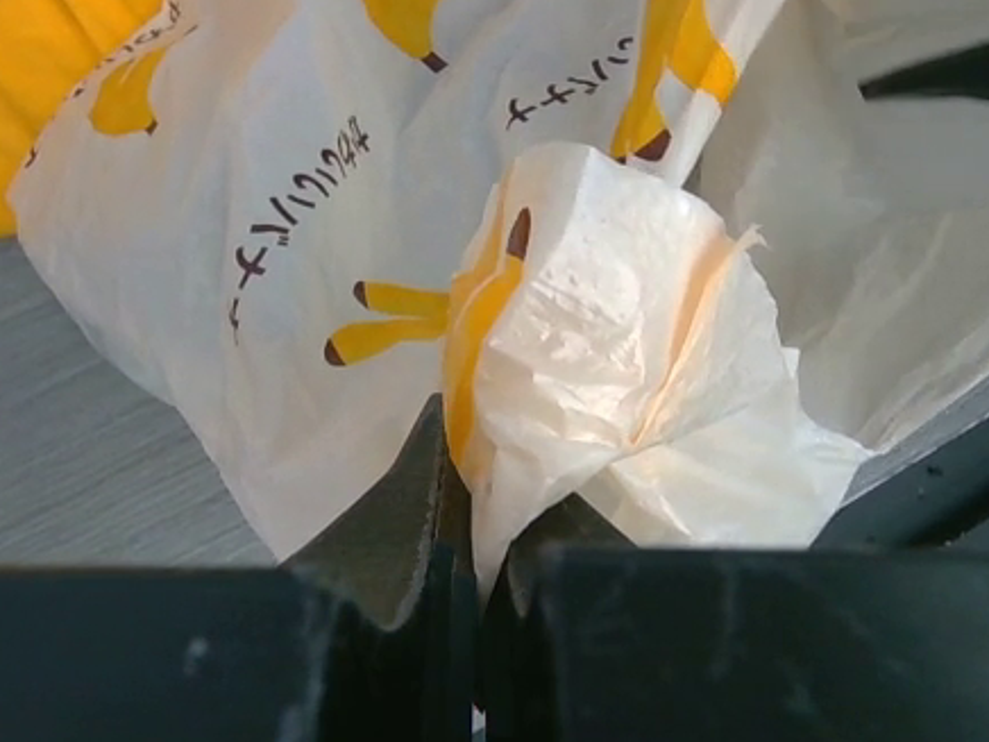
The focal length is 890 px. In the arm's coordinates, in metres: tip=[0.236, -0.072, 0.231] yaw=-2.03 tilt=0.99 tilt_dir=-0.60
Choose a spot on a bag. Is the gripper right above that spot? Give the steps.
Bag: at (314, 159)
Going straight down, the gripper lands at: (474, 415)
Error right in the image ≈ -0.026 m
Error up in the image ≈ 0.065 m
Image right, in the arm's axes = (cos(yaw), sin(yaw)) = (cos(-2.03), sin(-2.03)) = (-0.443, -0.896)
Image up, in the arm's axes = (-sin(yaw), cos(yaw)) = (0.896, -0.443)
Move = error right × image right + error up × image up = -0.026 × (-0.443, -0.896) + 0.065 × (0.896, -0.443) = (0.070, -0.005) m
New position = tip + move = (0.236, -0.072) + (0.070, -0.005) = (0.306, -0.077) m
Distance to move = √(0.070² + (-0.005)²) = 0.070 m
Lined up (within 0.02 m)? 0.070 ≥ 0.02, so no
